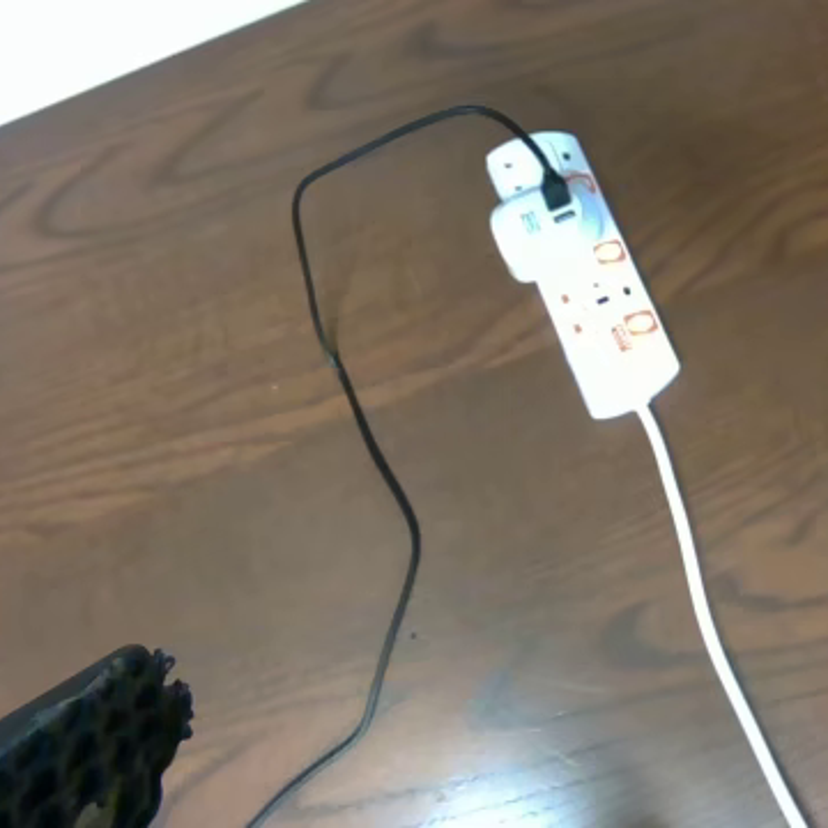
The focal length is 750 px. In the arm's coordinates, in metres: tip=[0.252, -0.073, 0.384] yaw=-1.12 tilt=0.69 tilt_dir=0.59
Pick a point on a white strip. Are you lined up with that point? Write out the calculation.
White strip: at (647, 415)
Going straight down, the gripper lands at: (589, 623)
Error right in the picture ≈ 0.040 m
Error up in the picture ≈ 0.132 m
Picture right, in the arm's axes = (cos(yaw), sin(yaw)) = (cos(-1.12), sin(-1.12)) = (0.436, -0.900)
Picture up, in the arm's axes = (-sin(yaw), cos(yaw)) = (0.900, 0.436)
Move = error right × picture right + error up × picture up = 0.040 × (0.436, -0.900) + 0.132 × (0.900, 0.436) = (0.136, 0.022) m
Goal = tip + move = (0.252, -0.073) + (0.136, 0.022) = (0.388, -0.051) m
Length of the move = √(0.136² + 0.022²) = 0.138 m
Lined up (within 0.02 m)? 0.138 ≥ 0.02, so no
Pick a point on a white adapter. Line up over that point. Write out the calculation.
White adapter: at (560, 244)
Going straight down, the gripper lands at: (589, 623)
Error right in the picture ≈ -0.012 m
Error up in the picture ≈ 0.232 m
Picture right, in the arm's axes = (cos(yaw), sin(yaw)) = (cos(-1.12), sin(-1.12)) = (0.436, -0.900)
Picture up, in the arm's axes = (-sin(yaw), cos(yaw)) = (0.900, 0.436)
Move = error right × picture right + error up × picture up = -0.012 × (0.436, -0.900) + 0.232 × (0.900, 0.436) = (0.204, 0.112) m
Goal = tip + move = (0.252, -0.073) + (0.204, 0.112) = (0.456, 0.039) m
Length of the move = √(0.204² + 0.112²) = 0.233 m
Lined up to begin with (within 0.02 m)? 0.233 ≥ 0.02, so no
